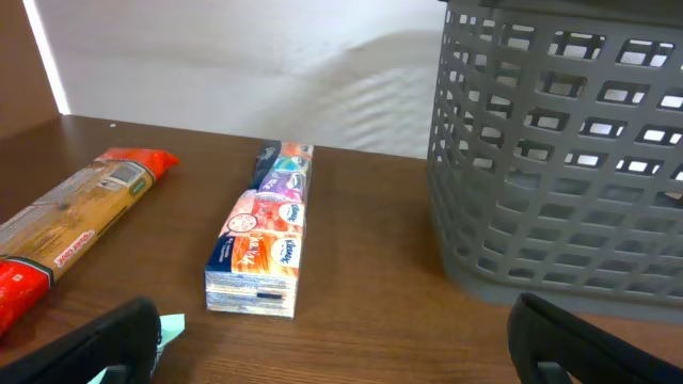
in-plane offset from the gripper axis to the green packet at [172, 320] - Left by 11.8 cm, down by 11.4 cm
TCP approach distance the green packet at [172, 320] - 10.6 cm
